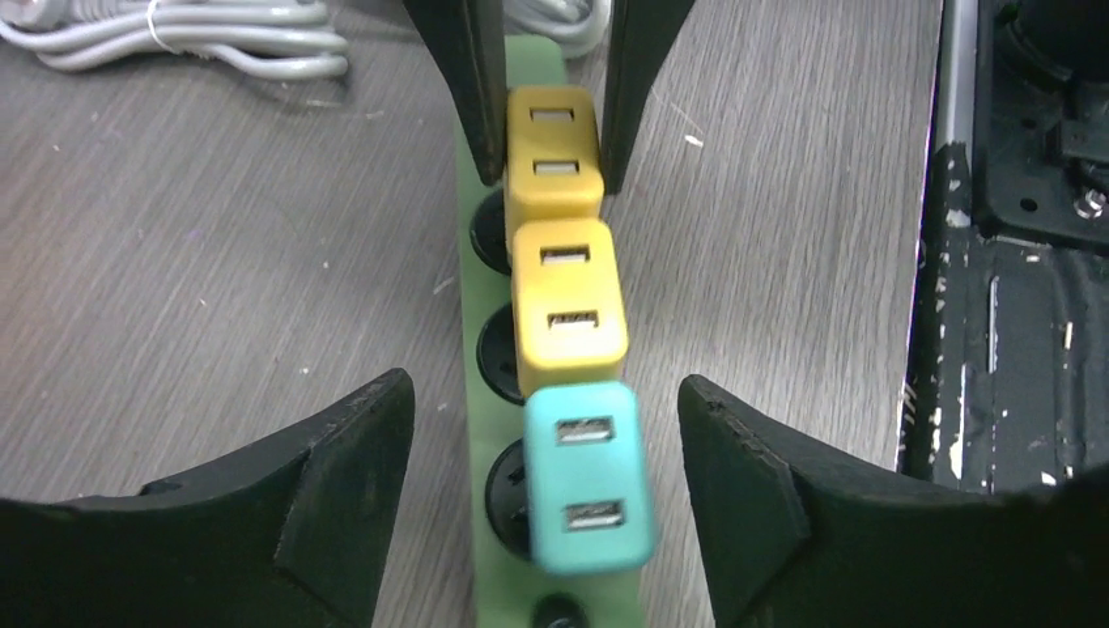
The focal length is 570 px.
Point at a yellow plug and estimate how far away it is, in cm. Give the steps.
Location: (568, 301)
Edge pixels: (514, 310), (621, 303)
Span in the image = √((621 - 514)² + (310 - 303)²) = 107 px
True span ≈ 2.5 cm
Distance = focal length × true span / span in the image = 570 × 2.5 / 107 = 13.3 cm
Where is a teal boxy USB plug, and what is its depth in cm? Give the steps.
Location: (590, 504)
Edge pixels: (578, 385), (597, 572)
Span in the image = √((597 - 578)² + (572 - 385)²) = 188 px
True span ≈ 3.8 cm
Distance = focal length × true span / span in the image = 570 × 3.8 / 188 = 11.5 cm
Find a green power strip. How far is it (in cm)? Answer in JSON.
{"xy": [518, 592], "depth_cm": 15.0}
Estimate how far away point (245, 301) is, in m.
0.23
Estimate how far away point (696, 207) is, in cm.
23.2
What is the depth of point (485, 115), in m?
0.14
